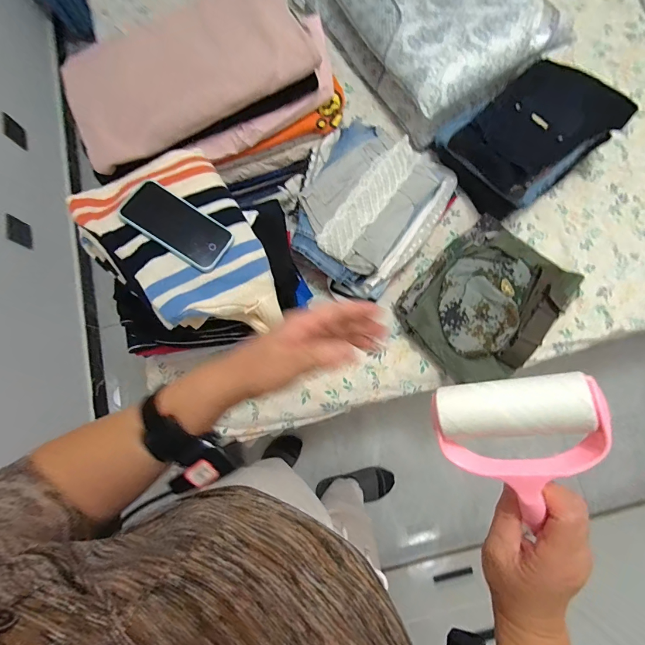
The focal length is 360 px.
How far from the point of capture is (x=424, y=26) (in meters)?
0.843

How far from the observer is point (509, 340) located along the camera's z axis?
2.594 feet

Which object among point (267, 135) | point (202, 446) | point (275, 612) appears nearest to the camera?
point (275, 612)

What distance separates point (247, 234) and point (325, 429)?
35.41 inches

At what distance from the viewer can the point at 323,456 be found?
1.322 m

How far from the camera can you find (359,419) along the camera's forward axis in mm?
1320

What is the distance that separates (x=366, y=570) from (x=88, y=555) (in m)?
0.243

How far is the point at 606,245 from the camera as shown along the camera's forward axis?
0.900 m

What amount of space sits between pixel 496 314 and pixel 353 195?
1.370ft

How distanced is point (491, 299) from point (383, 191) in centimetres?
34.2

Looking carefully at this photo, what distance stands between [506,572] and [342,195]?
0.728 meters

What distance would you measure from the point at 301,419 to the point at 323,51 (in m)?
0.790

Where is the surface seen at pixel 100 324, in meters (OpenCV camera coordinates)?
(-0.905, 0.008, 1.481)

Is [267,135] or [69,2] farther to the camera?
[69,2]

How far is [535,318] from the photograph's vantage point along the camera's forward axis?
77.5 centimetres

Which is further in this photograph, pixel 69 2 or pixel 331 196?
pixel 69 2

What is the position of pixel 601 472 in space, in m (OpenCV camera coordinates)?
(0.993, 0.533, 1.294)

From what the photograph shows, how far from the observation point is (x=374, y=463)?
1286 millimetres

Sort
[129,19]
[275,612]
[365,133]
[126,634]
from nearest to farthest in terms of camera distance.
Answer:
[126,634] → [275,612] → [365,133] → [129,19]

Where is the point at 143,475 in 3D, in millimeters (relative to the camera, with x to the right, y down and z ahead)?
(-164, 140, 332)

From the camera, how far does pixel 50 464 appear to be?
0.303 meters

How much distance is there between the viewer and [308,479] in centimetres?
131.1
